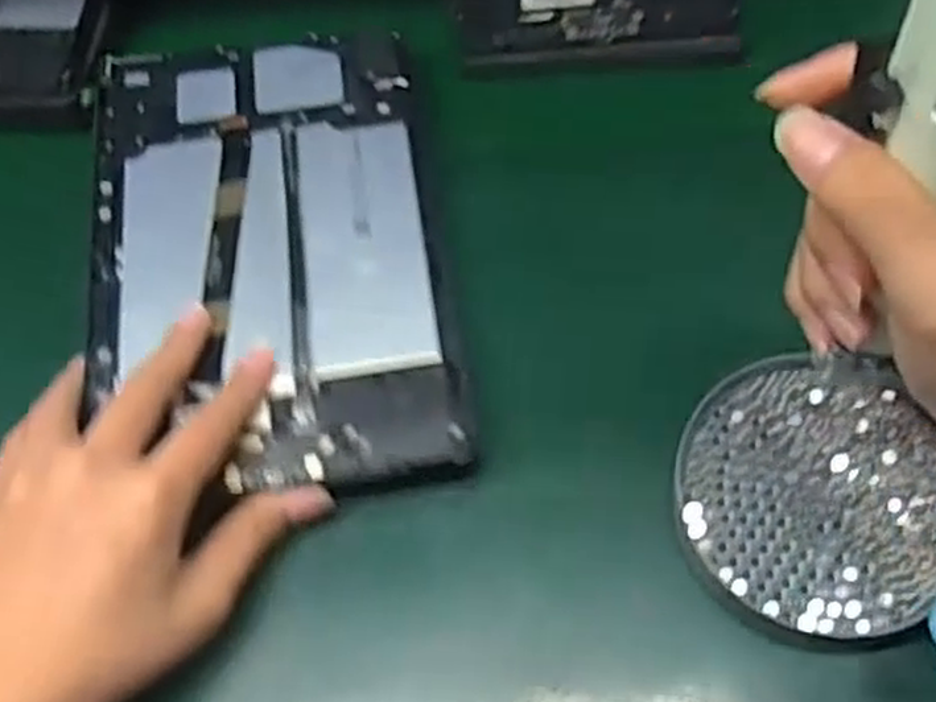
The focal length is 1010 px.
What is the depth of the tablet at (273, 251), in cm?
44.5
